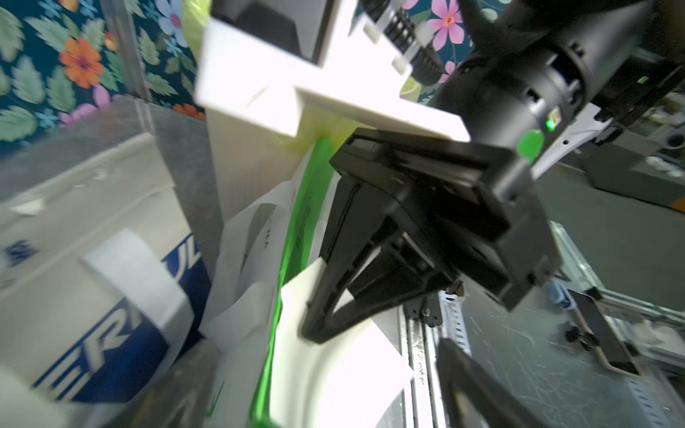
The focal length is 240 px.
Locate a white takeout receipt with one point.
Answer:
(340, 374)

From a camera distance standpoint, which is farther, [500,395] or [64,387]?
[64,387]

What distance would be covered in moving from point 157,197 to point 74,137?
0.518 meters

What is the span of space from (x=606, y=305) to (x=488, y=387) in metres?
0.838

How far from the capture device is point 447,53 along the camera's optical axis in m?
0.507

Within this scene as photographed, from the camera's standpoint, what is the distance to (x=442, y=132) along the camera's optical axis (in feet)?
0.280

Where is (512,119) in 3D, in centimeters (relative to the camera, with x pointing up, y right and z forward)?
(3.6, 7.4, 9.7)

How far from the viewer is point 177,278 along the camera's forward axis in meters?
0.200

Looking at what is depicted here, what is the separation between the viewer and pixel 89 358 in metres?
0.152

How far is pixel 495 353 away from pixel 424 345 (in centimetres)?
14.3

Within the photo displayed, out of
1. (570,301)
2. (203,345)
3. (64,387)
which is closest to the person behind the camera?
(203,345)

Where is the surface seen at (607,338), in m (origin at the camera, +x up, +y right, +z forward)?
(-0.247, 0.595, 0.515)

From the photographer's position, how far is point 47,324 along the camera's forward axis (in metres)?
0.130

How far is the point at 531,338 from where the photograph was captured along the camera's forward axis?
18.63 inches

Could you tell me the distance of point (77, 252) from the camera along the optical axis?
5.06 inches

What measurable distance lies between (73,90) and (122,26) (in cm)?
16.8

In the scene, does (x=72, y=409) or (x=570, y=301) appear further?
(x=570, y=301)

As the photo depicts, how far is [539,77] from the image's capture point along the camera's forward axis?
0.313 ft
